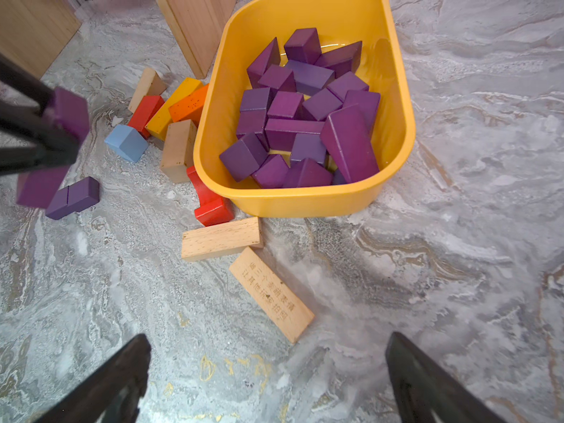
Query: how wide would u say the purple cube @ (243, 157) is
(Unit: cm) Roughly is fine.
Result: about 4cm
